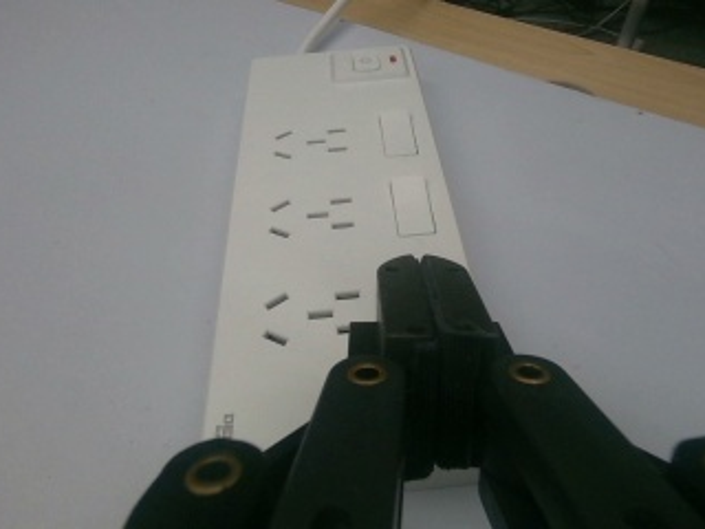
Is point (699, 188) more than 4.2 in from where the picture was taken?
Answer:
yep
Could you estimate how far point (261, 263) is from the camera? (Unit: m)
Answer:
about 0.168 m
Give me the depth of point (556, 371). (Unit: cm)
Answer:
about 7.0 cm
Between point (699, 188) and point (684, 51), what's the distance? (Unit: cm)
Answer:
about 165.8 cm
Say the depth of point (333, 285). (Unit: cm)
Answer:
about 16.0 cm
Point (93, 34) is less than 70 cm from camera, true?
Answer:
yep
